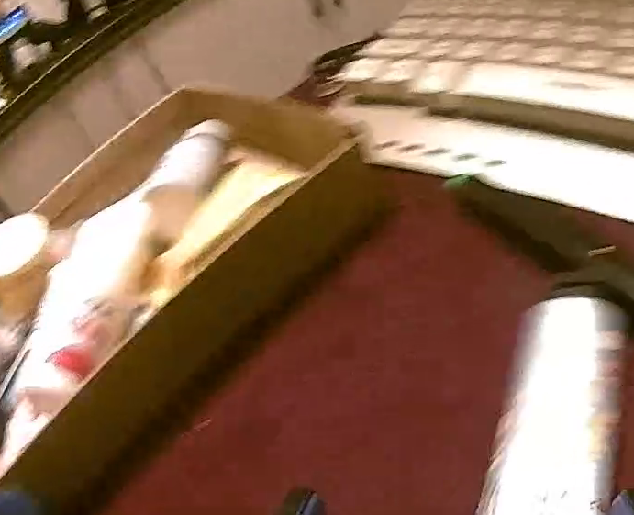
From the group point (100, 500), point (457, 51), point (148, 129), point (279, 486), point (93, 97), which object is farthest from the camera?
point (93, 97)

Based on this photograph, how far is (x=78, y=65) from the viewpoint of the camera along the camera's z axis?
894 mm

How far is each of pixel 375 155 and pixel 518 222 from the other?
96 millimetres

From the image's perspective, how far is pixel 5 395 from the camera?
0.232 metres

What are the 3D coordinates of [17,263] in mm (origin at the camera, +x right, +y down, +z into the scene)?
(-152, -3, 257)

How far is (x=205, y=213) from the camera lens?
235 millimetres

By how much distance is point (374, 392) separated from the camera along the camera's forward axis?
0.559 ft

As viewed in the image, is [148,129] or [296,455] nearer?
[296,455]

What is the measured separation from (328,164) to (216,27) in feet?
3.090

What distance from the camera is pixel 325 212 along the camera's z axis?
0.219 metres

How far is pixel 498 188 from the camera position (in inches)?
7.86

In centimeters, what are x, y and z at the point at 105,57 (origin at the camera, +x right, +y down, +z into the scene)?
(-39.4, -36.0, 92.5)

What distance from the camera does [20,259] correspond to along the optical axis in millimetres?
259

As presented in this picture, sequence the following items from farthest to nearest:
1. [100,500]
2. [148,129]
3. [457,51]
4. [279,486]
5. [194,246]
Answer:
[148,129] > [457,51] > [194,246] > [100,500] > [279,486]

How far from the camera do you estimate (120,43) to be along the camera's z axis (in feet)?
3.056

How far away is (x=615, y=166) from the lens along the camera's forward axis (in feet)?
0.606

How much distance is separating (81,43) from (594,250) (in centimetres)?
97.9

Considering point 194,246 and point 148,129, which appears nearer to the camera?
point 194,246

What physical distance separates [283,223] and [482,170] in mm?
81

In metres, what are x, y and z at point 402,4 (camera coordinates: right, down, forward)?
(0.168, -0.609, 1.252)

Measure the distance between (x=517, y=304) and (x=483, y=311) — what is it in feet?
0.037

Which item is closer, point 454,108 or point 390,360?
point 390,360
